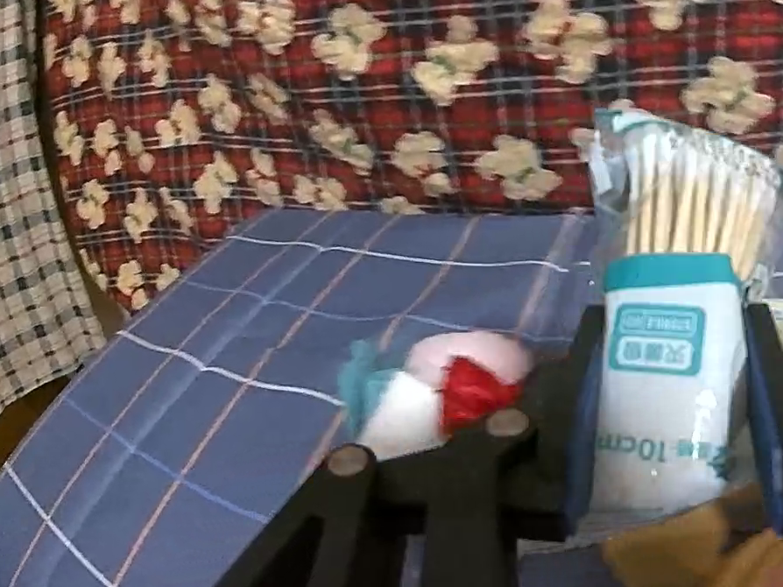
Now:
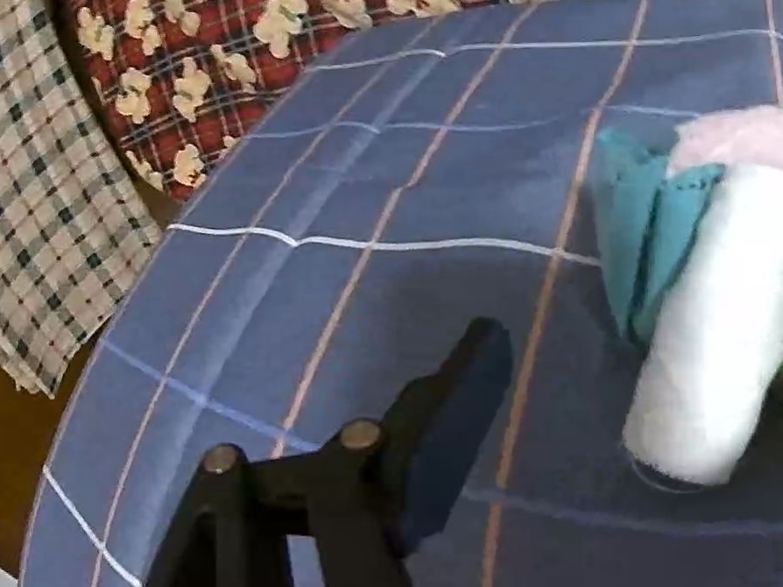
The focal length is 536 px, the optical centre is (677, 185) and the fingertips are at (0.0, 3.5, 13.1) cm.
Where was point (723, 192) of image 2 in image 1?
[386, 390]
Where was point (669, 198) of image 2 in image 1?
[368, 390]
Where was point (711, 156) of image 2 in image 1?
[406, 365]
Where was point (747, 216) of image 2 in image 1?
[390, 406]
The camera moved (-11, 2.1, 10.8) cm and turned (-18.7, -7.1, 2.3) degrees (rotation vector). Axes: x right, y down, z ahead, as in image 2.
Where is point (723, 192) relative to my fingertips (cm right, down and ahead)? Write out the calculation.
Same point in image 1: (386, 390)
Lens distortion: too large to triangulate
Depth ≈ 12.5 cm
Right of the camera = (x - centre x) * depth / focal length = (723 - 677) * 12.5 / 536 = 1.1 cm
Down from the camera = (y - centre y) * depth / focal length = (192 - 185) * 12.5 / 536 = 0.2 cm
Offset = (right, down, depth) - fingertips = (1.1, 0.2, 12.5) - (0.0, 3.5, 13.1) = (1.1, -3.3, -0.6) cm
Between the fingers? no
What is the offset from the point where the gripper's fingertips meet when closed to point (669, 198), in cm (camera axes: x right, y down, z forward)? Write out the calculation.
Same point in image 1: (368, 390)
Lens distortion: too large to triangulate
Depth ≈ 12.8 cm
Right of the camera = (x - centre x) * depth / focal length = (669 - 677) * 12.8 / 536 = -0.2 cm
Down from the camera = (y - centre y) * depth / focal length = (198 - 185) * 12.8 / 536 = 0.3 cm
Offset = (right, down, depth) - fingertips = (-0.2, 0.3, 12.8) - (0.0, 3.5, 13.1) = (-0.2, -3.2, -0.3) cm
Between the fingers? no
